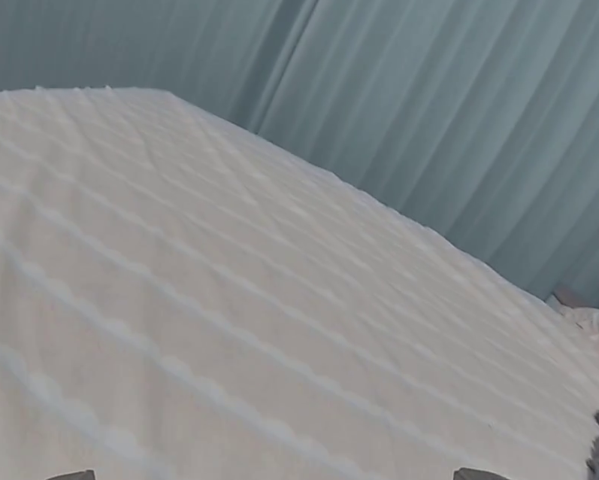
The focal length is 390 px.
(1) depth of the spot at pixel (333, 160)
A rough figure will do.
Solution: About 142 centimetres.
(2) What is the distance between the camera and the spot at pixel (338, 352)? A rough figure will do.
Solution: About 37 centimetres.
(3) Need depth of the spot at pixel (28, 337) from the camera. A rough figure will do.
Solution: About 22 centimetres.
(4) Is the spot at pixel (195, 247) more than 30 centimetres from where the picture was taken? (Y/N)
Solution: Y.
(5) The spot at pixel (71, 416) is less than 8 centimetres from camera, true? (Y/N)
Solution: N.
